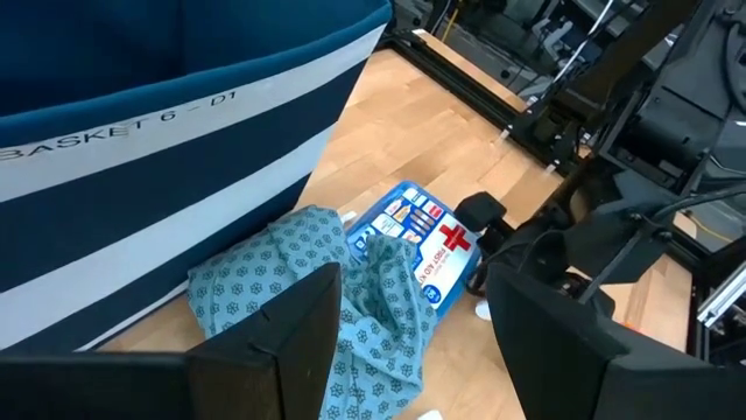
Please find the distance between the box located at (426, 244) and the gripper's fingertips.
[A] 33cm
[B] 68cm
[A] 33cm
